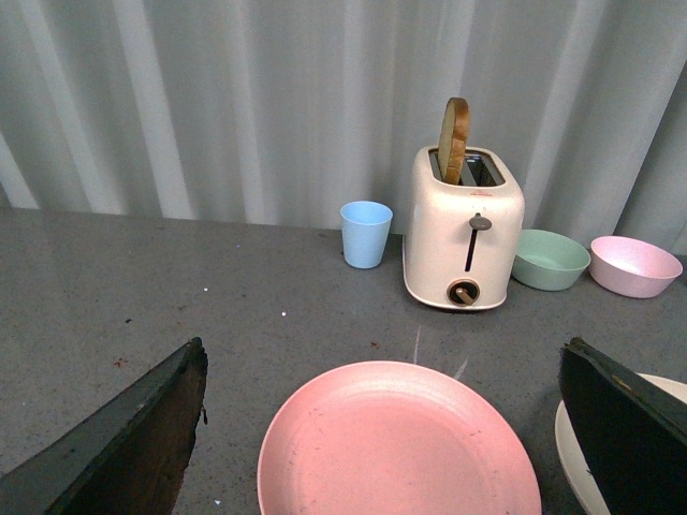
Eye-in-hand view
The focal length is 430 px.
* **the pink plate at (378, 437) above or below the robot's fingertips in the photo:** below
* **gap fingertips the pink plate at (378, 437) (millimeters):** 331
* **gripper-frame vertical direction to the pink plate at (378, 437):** down
